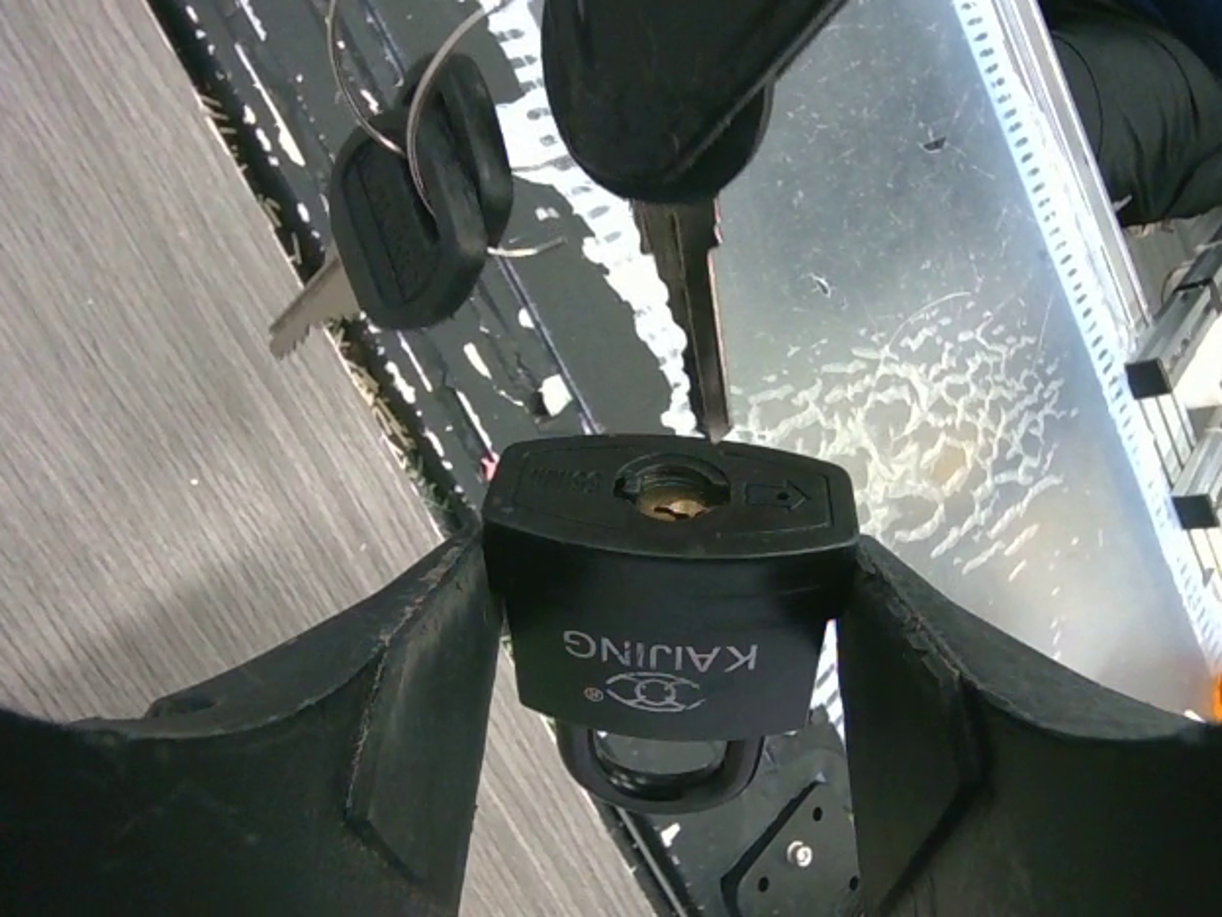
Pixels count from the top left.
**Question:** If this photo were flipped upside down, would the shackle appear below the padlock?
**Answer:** No.

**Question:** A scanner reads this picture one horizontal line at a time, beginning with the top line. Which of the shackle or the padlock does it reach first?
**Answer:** The padlock.

